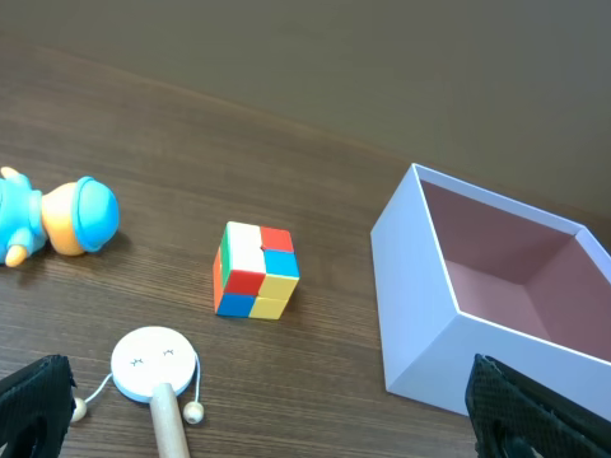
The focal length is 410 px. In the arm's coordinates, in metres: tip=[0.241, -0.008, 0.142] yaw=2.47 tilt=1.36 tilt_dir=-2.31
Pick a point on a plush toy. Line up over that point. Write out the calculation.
Plush toy: pixel (4, 218)
Going straight down, the gripper lands: below the image
Gap right in the image: about -0.141 m
Gap up in the image: about 0.158 m
Image right, in the arm's axes = (cos(yaw), sin(yaw)) = (cos(2.47), sin(2.47)) = (-0.783, 0.622)
Image up, in the arm's axes = (-sin(yaw), cos(yaw)) = (-0.622, -0.783)
Move = gap right * image right + gap up * image up = -0.141 * (-0.783, 0.622) + 0.158 * (-0.622, -0.783) = (0.012, -0.211) m
Target = tip + move = (0.241, -0.008) + (0.012, -0.211) = (0.253, -0.219) m
Length of the move = sqrt(0.012^2 + (-0.211)^2) = 0.211 m
Lined up to begin with (within 0.02 m)? 0.211 >= 0.02, so no
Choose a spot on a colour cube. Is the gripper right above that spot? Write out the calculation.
Colour cube: pixel (255, 272)
Going straight down, the gripper lands: below the image
Gap right in the image: about 0.024 m
Gap up in the image: about 0.147 m
Image right, in the arm's axes = (cos(yaw), sin(yaw)) = (cos(2.47), sin(2.47)) = (-0.783, 0.622)
Image up, in the arm's axes = (-sin(yaw), cos(yaw)) = (-0.622, -0.783)
Move = gap right * image right + gap up * image up = 0.024 * (-0.783, 0.622) + 0.147 * (-0.622, -0.783) = (-0.110, -0.100) m
Target = tip + move = (0.241, -0.008) + (-0.110, -0.100) = (0.131, -0.108) m
Length of the move = sqrt((-0.110)^2 + (-0.100)^2) = 0.149 m
Lined up (within 0.02 m)? 0.149 >= 0.02, so no
